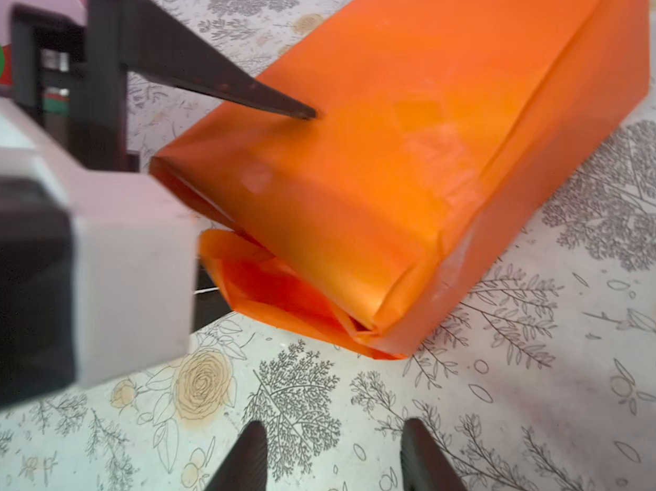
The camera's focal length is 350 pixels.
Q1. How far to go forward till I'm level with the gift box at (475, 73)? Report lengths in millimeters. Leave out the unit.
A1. 103

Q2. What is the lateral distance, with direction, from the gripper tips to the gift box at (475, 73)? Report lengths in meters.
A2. right 0.059

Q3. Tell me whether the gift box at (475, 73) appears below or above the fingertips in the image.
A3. above

